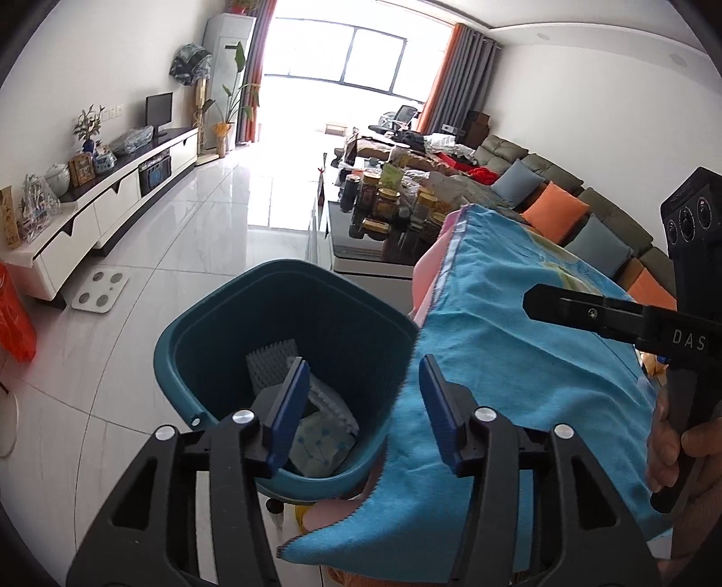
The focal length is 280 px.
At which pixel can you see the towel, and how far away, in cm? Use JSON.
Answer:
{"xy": [519, 361], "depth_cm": 16.5}

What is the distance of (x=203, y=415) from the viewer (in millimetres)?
139

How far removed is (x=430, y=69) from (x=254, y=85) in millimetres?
2804

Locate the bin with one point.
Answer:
(289, 289)

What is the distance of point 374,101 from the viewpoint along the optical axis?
3580mm

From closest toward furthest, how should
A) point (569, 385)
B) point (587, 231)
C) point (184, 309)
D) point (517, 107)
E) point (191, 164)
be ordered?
point (569, 385), point (184, 309), point (587, 231), point (191, 164), point (517, 107)

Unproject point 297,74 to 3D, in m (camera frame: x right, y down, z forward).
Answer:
(-1.008, -3.226, 3.123)

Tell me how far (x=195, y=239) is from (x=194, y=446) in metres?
1.430

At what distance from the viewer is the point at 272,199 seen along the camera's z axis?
68.18 inches

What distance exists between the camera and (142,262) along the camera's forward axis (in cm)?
97.8

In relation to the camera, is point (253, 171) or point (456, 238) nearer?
point (456, 238)

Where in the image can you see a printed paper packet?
[321, 452]

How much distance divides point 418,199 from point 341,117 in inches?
143.81

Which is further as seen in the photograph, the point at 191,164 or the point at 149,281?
the point at 191,164

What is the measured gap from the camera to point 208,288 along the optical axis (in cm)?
99.1

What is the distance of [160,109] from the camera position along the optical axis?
1.313m

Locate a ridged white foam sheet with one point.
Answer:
[273,366]

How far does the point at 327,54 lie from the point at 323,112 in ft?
3.248

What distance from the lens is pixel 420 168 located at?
1.989 meters

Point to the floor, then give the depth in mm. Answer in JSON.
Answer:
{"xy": [203, 235], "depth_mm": 1251}

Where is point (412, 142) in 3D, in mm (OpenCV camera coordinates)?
(455, -1409, 2344)

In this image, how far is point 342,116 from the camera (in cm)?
365.7
